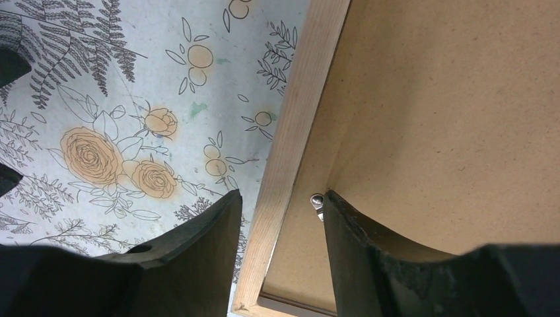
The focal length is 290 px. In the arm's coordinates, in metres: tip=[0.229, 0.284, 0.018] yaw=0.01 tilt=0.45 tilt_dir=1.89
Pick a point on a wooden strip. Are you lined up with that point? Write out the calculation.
Wooden strip: pixel (292, 141)
Spot straight below the gripper: (281, 196)
Offset right in the picture ≈ 0.006 m
Offset up in the picture ≈ 0.033 m
Picture right, in the arm's axes = (cos(yaw), sin(yaw)) = (cos(0.01), sin(0.01)) = (1.000, 0.010)
Picture up, in the arm's axes = (-sin(yaw), cos(yaw)) = (-0.010, 1.000)
Move = offset right × picture right + offset up × picture up = 0.006 × (1.000, 0.010) + 0.033 × (-0.010, 1.000) = (0.006, 0.033) m
Target = tip + move = (0.229, 0.284) + (0.006, 0.033) = (0.235, 0.317) m
Distance to move = √(0.006² + 0.033²) = 0.034 m
Lined up (within 0.02 m)? 0.034 ≥ 0.02, so no
